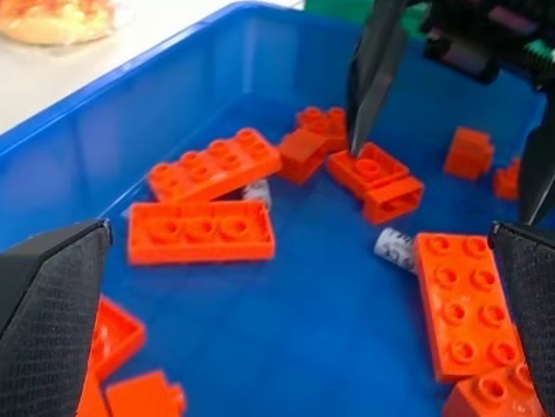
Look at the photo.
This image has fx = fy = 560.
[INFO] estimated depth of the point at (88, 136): 9.2 in.
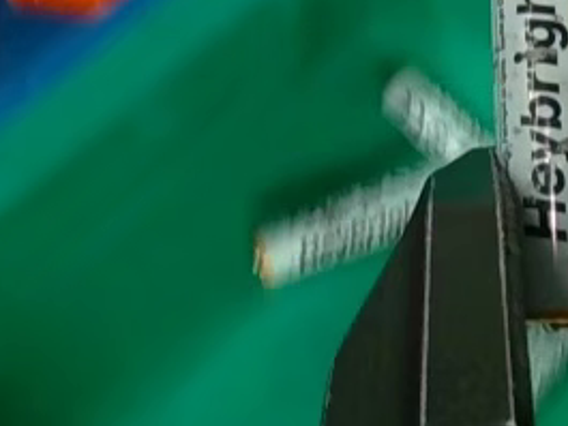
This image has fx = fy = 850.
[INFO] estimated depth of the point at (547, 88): 3.6 in.
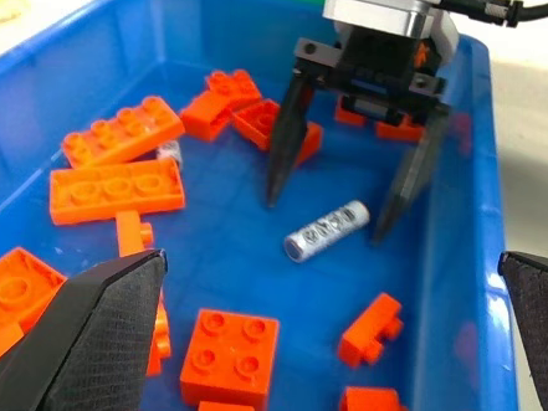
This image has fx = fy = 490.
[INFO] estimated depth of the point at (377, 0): 7.8 in.
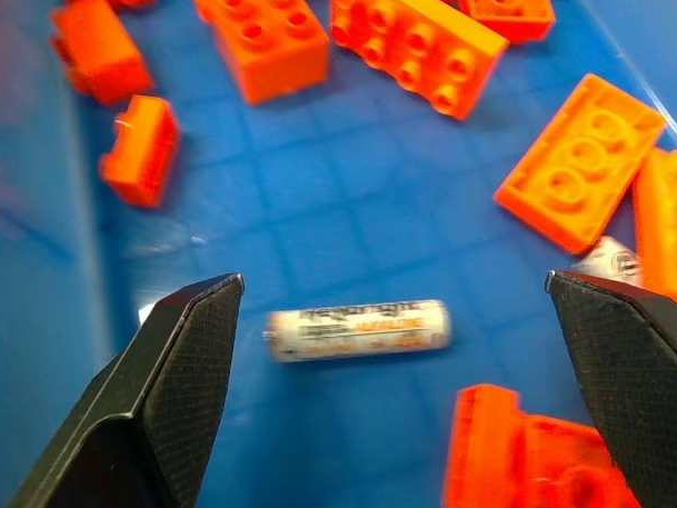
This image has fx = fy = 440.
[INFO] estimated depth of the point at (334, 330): 4.4 in.
